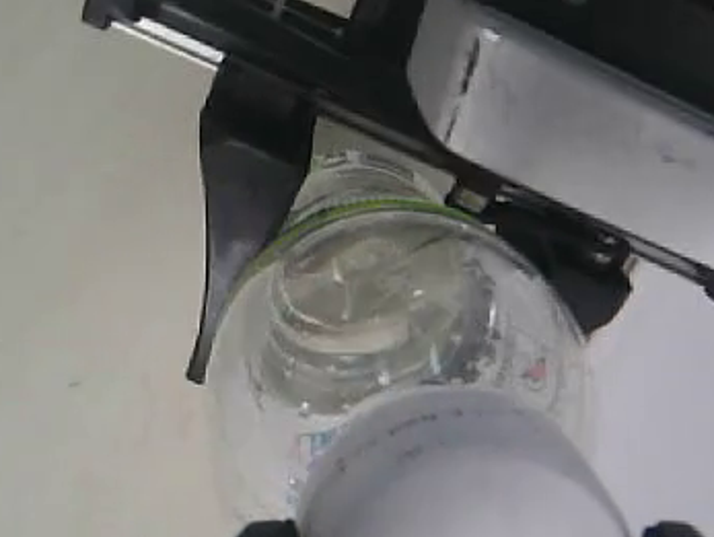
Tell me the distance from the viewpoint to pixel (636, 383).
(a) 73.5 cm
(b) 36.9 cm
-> b
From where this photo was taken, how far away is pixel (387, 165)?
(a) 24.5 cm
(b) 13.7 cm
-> a
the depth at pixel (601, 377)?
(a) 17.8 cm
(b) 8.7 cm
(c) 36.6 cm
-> c
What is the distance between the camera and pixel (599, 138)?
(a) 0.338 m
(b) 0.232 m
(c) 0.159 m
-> c
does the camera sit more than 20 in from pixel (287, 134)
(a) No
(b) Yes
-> a
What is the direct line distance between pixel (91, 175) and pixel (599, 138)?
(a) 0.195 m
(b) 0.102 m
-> a
